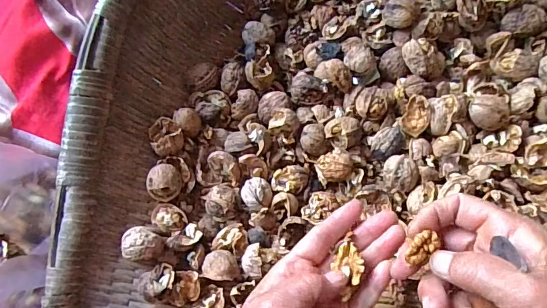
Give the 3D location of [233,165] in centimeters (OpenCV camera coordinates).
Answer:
(-3.9, 1.1, 38.0)

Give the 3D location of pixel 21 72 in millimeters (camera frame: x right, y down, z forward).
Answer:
(-271, -87, 422)

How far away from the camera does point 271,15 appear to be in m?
0.450

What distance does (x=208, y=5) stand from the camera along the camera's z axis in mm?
457

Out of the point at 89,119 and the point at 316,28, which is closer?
the point at 89,119

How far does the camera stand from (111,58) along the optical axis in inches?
14.38

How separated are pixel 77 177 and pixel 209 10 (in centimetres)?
24.1

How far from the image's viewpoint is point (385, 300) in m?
0.320

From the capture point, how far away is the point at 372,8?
0.409 m

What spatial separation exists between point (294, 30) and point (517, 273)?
0.325 meters

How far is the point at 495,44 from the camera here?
0.391 metres

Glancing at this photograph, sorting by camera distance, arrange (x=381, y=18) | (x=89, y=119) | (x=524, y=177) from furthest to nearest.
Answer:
(x=381, y=18) → (x=89, y=119) → (x=524, y=177)

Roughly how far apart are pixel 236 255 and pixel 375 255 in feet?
0.434

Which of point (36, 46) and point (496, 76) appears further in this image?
point (36, 46)

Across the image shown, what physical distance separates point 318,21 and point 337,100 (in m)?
0.094

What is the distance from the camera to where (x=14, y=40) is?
42.6 cm

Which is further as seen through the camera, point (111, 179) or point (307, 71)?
point (307, 71)

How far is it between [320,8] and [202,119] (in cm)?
17.8

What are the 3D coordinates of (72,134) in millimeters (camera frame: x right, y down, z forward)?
(-175, -17, 342)

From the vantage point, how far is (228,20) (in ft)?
1.576

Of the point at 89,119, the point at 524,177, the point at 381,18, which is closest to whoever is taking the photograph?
the point at 524,177

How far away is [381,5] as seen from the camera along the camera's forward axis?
1.327 ft

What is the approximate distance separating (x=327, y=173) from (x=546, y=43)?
9.93 inches
